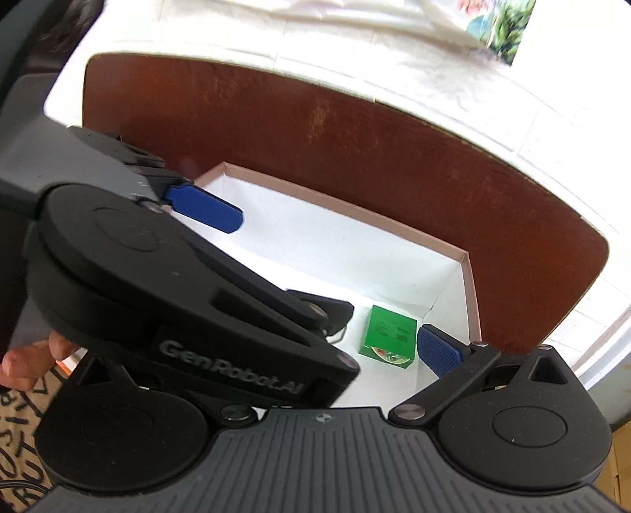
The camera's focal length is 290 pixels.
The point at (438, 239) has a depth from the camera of 0.303 m.
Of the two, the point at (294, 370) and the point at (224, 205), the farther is the point at (224, 205).
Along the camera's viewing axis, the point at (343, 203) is 0.311 m out.
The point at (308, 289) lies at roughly 0.366 m from the camera.
